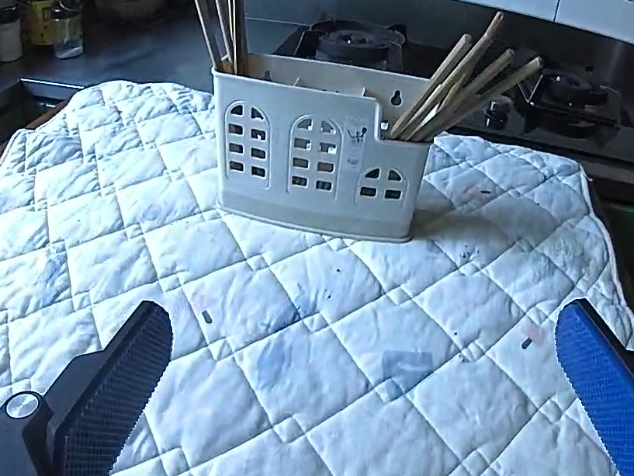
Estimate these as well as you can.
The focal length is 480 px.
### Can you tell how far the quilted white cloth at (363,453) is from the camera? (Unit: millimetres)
roughly 264 millimetres

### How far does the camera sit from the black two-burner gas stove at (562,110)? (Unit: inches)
roughly 32.7 inches

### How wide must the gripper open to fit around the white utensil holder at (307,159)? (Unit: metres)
roughly 0.185 metres

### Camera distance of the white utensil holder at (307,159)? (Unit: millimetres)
roughly 411 millimetres

